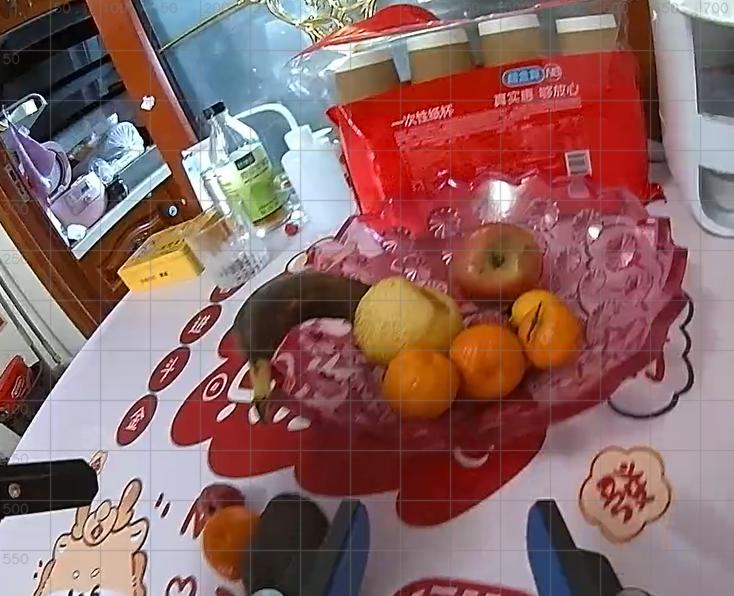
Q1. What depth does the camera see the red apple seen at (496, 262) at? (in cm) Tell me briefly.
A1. Close to 31 centimetres.

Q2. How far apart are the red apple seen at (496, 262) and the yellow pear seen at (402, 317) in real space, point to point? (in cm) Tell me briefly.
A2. Close to 9 centimetres.

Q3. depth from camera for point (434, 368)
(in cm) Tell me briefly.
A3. Approximately 24 centimetres.

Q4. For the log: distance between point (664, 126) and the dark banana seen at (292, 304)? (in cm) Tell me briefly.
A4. Best guess: 37 centimetres.

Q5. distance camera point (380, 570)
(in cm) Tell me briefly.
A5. Somewhere near 22 centimetres.

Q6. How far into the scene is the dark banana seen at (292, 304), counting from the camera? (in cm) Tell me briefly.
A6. 30 centimetres or so.

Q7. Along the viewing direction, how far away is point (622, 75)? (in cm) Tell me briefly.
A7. About 33 centimetres from the camera.

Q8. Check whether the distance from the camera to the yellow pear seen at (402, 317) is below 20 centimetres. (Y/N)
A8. N.

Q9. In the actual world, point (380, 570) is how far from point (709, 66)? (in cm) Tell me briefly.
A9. About 40 centimetres, straight-line.

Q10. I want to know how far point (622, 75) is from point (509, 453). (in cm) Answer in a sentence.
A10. It comes to 33 centimetres.

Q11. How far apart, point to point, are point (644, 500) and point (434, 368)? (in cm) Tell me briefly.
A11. Roughly 13 centimetres in a straight line.

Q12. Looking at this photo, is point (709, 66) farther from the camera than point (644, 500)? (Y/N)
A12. Y.

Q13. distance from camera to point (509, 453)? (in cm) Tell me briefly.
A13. About 25 centimetres from the camera.

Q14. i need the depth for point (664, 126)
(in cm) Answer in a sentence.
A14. The depth is 36 centimetres.

